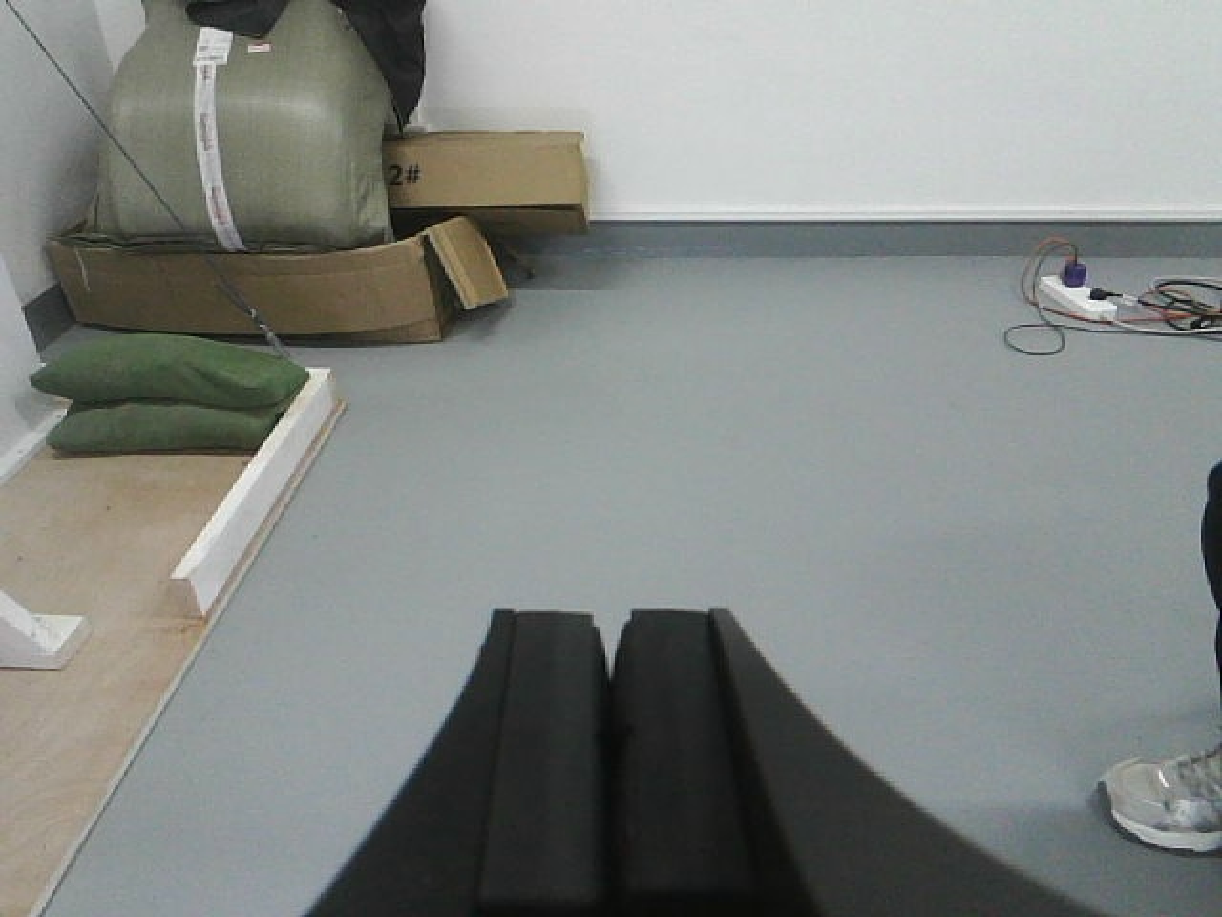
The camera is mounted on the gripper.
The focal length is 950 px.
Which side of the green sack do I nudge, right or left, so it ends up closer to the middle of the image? left
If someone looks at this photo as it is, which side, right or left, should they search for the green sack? left
